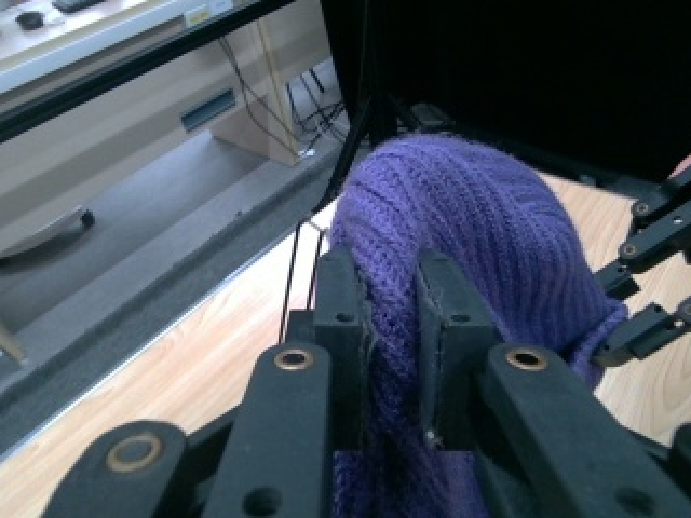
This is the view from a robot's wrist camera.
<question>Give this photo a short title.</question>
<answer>Gripper holding purple knit</answer>
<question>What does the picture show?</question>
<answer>A black gripper pinches a purple knitted item above a wood-grain table, while another black gripper holds it from the right.</answer>
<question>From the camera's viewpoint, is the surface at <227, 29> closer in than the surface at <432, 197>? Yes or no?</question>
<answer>No.</answer>
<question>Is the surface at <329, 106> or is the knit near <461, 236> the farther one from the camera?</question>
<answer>The surface at <329, 106>.</answer>
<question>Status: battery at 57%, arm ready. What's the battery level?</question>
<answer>The battery is at 57%.</answer>
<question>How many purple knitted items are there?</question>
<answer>Just one</answer>
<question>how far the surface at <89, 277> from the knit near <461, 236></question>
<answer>171.6 centimetres.</answer>
